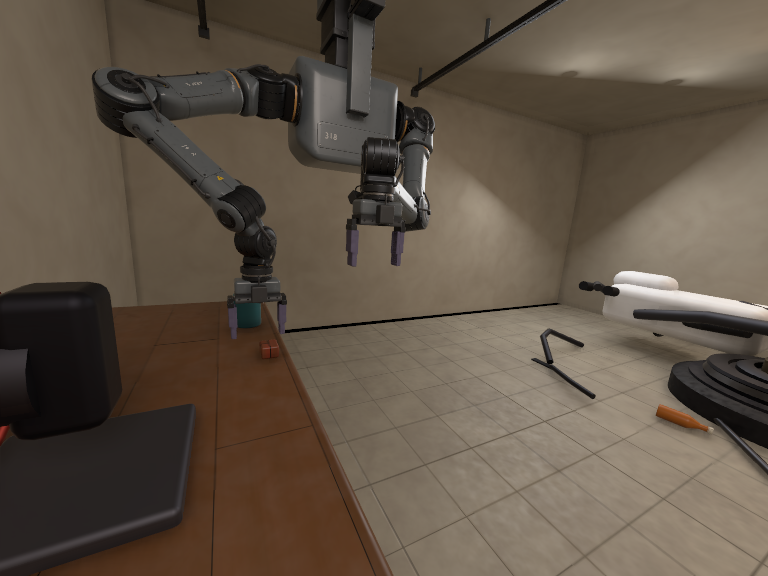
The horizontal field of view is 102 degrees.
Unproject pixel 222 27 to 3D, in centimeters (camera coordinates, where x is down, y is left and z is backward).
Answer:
(-206.1, 127.8, -245.2)

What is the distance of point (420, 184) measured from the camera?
0.96m

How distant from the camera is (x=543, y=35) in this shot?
233.9 centimetres

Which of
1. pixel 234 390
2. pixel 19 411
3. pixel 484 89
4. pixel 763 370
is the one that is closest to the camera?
pixel 19 411

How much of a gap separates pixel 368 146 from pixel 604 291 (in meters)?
3.39

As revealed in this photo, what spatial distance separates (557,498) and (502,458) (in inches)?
10.96

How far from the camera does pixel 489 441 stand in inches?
67.83

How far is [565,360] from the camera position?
2.88 m

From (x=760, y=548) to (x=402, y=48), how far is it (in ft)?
11.86

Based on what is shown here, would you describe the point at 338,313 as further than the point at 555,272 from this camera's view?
No

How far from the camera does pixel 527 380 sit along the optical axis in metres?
2.45

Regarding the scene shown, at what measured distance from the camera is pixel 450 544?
1.15 m

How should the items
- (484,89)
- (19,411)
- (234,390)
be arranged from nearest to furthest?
(19,411) < (234,390) < (484,89)

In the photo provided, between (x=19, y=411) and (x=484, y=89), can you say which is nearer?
(x=19, y=411)

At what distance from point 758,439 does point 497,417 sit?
4.953 ft

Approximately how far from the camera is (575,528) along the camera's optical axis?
1247mm

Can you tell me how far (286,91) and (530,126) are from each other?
427.0cm

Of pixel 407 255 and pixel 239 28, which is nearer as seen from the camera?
pixel 239 28

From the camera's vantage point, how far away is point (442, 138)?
355.5 centimetres

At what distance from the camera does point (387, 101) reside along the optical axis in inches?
37.58

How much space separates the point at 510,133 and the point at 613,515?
403.4cm

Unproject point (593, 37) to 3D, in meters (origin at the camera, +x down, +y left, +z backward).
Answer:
(-1.880, -1.572, -2.326)

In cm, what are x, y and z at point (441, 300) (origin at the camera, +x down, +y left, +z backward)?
(16.4, -75.4, -406.5)
